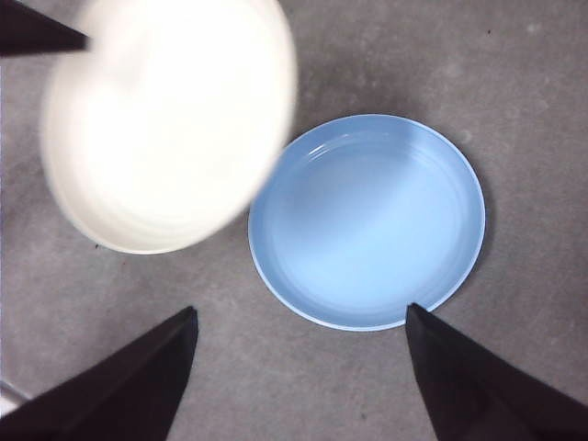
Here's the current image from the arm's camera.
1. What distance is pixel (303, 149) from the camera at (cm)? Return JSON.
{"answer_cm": 40.4}
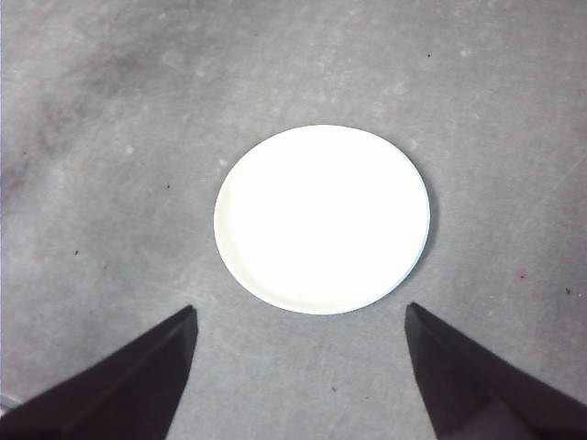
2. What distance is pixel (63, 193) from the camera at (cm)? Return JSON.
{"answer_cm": 49.7}
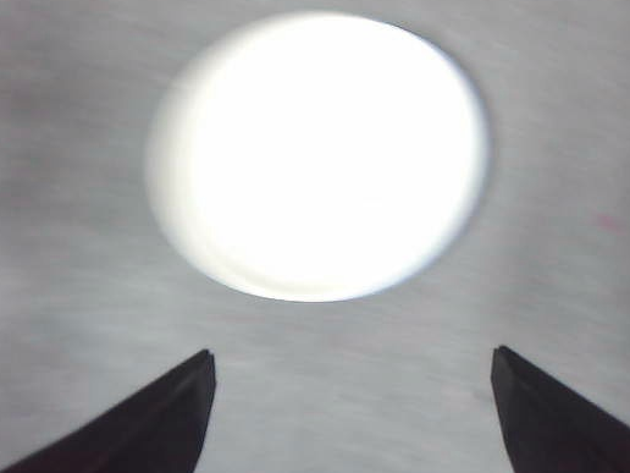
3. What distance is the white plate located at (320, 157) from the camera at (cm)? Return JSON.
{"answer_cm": 38.5}
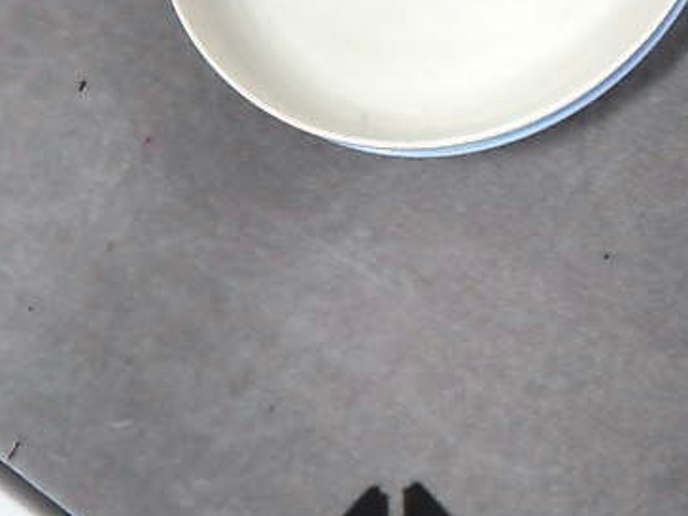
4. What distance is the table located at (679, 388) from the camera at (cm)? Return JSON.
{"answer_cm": 28.4}
